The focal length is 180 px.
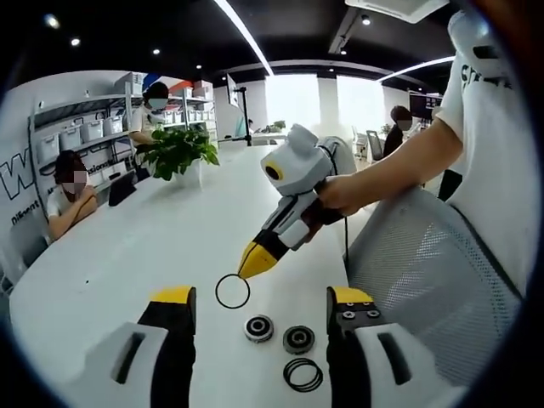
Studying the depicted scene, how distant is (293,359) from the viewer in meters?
0.167

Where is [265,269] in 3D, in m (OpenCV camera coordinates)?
(-0.002, 0.072, 0.199)

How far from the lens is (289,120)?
5.221 metres

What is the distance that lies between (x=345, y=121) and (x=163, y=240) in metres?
6.103

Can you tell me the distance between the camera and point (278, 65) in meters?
4.087

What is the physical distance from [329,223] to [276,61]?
5360 millimetres

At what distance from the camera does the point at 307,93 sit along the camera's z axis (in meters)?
4.854

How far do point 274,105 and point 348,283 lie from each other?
231.85 inches

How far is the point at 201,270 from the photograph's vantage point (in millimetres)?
330

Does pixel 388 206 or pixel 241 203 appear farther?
pixel 241 203

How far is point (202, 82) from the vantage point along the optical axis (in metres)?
3.824

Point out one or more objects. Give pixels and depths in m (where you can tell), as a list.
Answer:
- wheels (259,326): 0.203 m
- loose rings (303,374)
- held ring (231,291)

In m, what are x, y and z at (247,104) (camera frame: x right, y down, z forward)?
(-0.648, -3.324, 5.183)

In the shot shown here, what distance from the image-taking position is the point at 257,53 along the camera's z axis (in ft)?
9.620

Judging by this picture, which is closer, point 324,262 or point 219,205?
point 324,262

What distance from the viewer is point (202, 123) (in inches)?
149.75

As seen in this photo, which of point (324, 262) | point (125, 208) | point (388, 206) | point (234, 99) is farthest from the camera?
point (234, 99)

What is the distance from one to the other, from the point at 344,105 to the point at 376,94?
4.544ft
